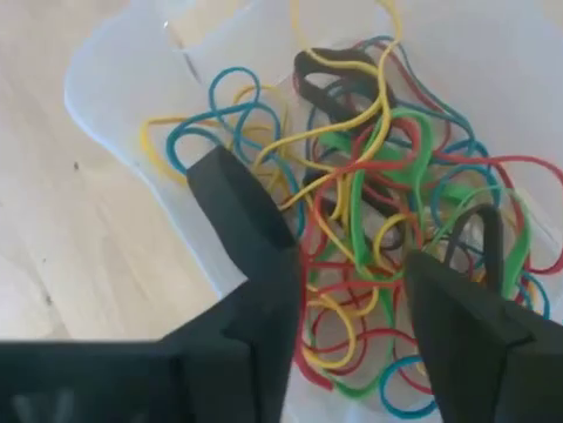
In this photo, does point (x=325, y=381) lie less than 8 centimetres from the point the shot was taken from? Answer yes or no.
no
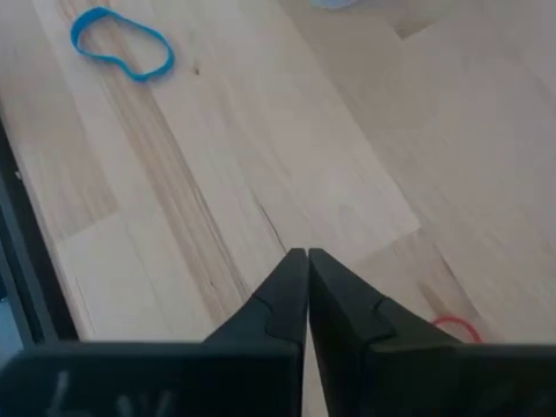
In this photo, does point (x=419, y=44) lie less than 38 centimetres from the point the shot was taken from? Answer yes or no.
yes
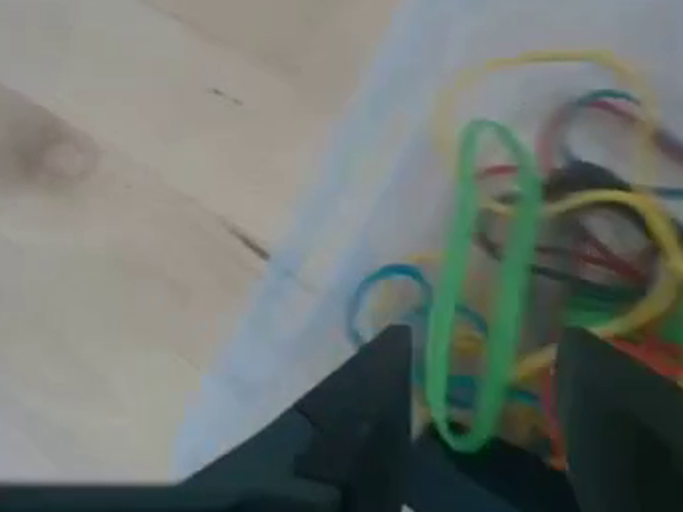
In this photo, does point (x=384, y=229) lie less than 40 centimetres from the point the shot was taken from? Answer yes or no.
yes
